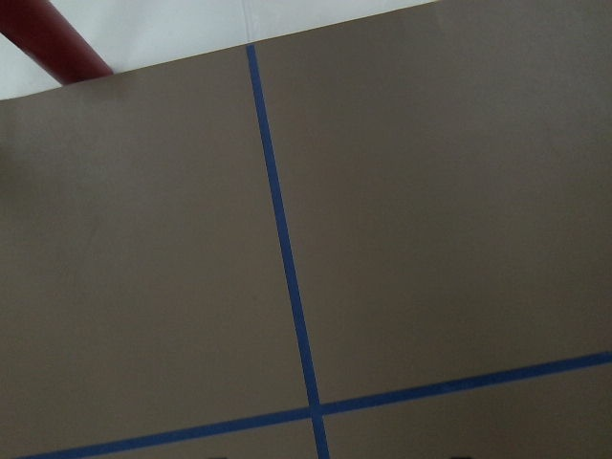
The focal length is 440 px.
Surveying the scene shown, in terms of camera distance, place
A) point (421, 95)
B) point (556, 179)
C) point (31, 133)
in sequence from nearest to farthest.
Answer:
point (556, 179)
point (421, 95)
point (31, 133)

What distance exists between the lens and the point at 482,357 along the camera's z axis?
403mm

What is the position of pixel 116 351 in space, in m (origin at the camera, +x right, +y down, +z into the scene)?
(-0.187, 0.117, 0.436)

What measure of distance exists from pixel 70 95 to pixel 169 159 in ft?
0.485

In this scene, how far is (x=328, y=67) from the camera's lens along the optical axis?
0.482 m

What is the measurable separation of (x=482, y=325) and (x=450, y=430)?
97mm

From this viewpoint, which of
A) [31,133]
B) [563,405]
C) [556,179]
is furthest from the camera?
[31,133]

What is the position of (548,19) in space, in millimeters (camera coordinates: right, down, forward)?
(257, -226, 471)

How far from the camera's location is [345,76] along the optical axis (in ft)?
1.569

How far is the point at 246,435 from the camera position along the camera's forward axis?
1.338 ft

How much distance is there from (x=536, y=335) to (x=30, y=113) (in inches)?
22.84

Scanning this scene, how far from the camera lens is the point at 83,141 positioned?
0.491 meters

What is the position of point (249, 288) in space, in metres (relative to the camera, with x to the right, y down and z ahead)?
(-0.056, 0.055, 0.438)

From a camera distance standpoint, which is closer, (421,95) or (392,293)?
(392,293)

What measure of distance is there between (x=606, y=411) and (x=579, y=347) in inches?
2.23

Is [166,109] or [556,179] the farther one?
[166,109]

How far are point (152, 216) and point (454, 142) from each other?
1.049ft

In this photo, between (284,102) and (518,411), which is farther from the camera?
(284,102)

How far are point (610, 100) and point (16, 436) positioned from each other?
2.207ft

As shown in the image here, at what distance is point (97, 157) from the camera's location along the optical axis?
1.590 feet

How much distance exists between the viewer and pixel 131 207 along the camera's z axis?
0.468 metres

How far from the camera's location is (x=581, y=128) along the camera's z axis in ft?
1.448

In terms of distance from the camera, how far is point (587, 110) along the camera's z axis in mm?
445
